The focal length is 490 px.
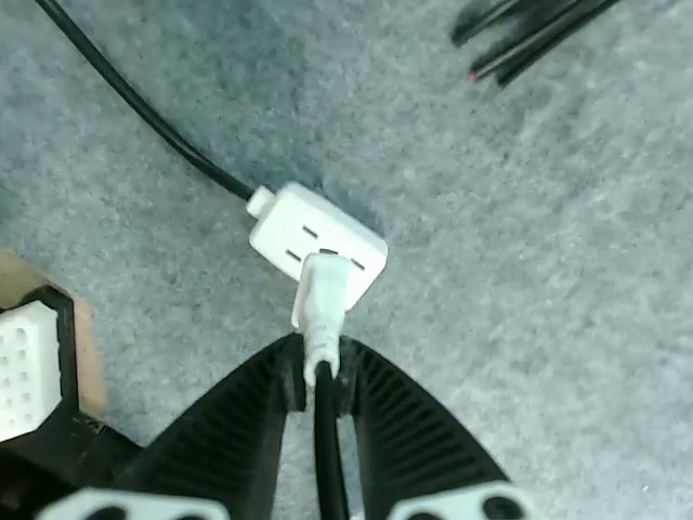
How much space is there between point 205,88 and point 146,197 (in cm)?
5.0

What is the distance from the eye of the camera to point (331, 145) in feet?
0.626

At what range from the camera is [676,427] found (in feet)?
0.774

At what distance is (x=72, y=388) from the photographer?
0.744 feet

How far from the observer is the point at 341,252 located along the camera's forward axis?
18.5cm

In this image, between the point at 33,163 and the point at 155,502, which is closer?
the point at 155,502

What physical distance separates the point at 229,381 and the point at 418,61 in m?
0.135

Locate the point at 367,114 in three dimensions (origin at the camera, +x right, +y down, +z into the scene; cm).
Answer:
(0.3, -5.6, 18.7)

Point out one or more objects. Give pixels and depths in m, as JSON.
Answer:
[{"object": "white two-prong plug", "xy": [323, 290], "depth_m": 0.133}, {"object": "white outlet socket", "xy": [316, 242], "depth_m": 0.184}]

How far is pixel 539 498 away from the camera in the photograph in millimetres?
252

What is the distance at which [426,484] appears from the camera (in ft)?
0.267

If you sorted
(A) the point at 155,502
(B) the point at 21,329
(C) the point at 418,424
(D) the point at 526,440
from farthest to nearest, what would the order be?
1. (D) the point at 526,440
2. (B) the point at 21,329
3. (C) the point at 418,424
4. (A) the point at 155,502

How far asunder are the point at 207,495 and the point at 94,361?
6.87 inches

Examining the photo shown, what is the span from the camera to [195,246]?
205mm

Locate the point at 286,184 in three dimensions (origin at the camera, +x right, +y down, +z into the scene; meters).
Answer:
(-0.027, -0.029, 0.186)

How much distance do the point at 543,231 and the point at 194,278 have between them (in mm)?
148

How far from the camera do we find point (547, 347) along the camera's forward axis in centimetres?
22.1

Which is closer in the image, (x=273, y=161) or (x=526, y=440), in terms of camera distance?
(x=273, y=161)
